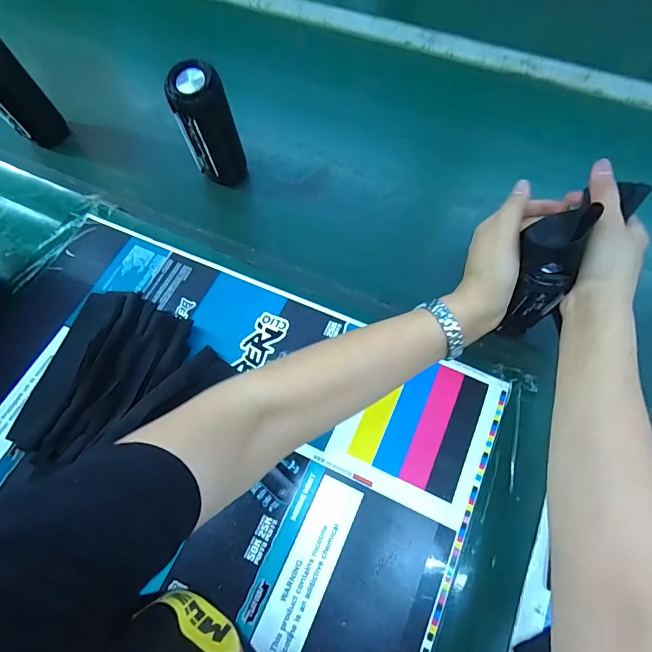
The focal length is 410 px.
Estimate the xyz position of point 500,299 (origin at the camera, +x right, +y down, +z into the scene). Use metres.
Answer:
(0.148, -0.022, 0.346)

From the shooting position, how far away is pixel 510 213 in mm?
349

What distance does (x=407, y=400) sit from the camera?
0.418 meters

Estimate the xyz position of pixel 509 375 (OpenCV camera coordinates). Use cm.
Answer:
(19.3, 5.2, 42.7)

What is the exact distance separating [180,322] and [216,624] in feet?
0.934

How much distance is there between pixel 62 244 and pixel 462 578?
57.4 cm

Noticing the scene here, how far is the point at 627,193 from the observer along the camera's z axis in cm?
34.6

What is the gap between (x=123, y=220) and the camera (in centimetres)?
51.7

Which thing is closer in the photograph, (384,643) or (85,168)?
(384,643)

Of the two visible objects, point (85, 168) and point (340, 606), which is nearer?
point (340, 606)

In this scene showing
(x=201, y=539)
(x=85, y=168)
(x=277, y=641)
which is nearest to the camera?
(x=277, y=641)

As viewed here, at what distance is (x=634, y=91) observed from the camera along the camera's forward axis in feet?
1.927

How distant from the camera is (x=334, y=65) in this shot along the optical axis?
0.640 m

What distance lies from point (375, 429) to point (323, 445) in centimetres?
5.4

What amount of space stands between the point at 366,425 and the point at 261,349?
141 mm

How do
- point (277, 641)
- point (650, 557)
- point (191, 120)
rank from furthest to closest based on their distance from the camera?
1. point (191, 120)
2. point (277, 641)
3. point (650, 557)

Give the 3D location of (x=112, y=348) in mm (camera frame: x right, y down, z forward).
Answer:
(-213, 22, 405)

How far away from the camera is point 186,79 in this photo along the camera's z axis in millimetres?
442

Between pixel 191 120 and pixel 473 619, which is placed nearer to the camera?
pixel 473 619

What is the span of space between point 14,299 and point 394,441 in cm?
46.6

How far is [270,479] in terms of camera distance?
39.2 centimetres

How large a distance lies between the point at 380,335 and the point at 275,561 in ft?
0.730

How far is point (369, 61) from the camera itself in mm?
650
